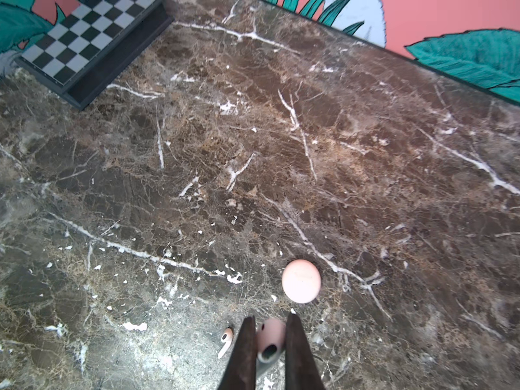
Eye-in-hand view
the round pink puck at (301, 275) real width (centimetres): 5
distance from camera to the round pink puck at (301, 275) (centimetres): 28
